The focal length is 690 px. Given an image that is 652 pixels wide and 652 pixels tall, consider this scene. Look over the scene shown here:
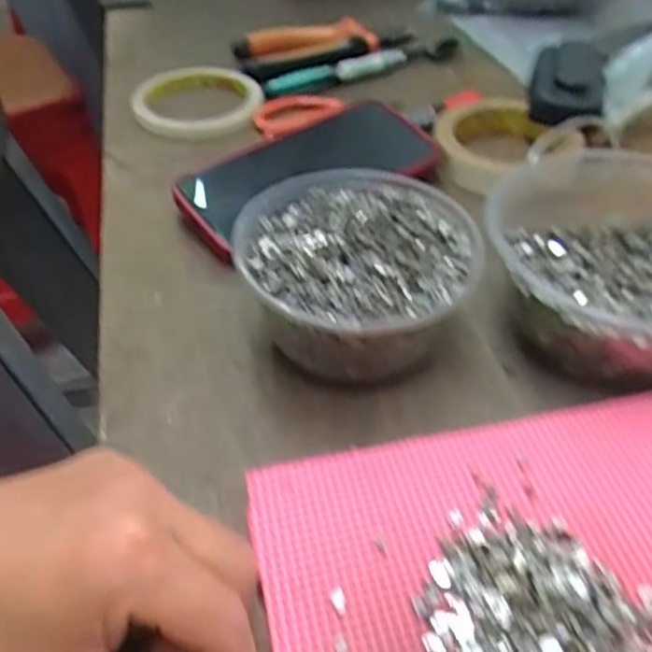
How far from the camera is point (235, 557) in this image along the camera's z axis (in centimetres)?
22.9

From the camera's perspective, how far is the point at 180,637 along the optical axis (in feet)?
0.673

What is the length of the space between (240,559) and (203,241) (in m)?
0.227

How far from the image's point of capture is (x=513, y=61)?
0.733m

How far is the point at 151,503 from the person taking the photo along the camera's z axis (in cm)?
21.2

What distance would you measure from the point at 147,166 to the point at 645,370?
336 mm

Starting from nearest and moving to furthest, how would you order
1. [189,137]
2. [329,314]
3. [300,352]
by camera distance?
[329,314]
[300,352]
[189,137]

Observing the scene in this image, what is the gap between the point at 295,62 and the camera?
546 millimetres

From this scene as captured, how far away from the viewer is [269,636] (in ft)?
0.800

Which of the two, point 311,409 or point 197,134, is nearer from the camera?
point 311,409

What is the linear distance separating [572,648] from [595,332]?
0.447ft

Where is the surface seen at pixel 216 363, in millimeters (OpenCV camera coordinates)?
(-56, 19, 352)

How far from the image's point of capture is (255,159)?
0.451m

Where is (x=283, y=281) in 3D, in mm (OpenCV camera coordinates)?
(-19, -20, 307)

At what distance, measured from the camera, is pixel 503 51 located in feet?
2.358

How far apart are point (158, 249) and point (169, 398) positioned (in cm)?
11.8

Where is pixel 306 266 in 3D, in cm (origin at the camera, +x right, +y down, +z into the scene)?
(-0.9, -2.7, 30.9)

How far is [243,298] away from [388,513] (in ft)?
0.509

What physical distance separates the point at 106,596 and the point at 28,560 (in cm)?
2.5

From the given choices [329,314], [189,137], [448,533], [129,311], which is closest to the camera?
[448,533]

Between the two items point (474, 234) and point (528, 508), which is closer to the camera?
point (528, 508)

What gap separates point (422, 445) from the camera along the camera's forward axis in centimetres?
29.8

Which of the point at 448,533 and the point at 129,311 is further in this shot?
the point at 129,311
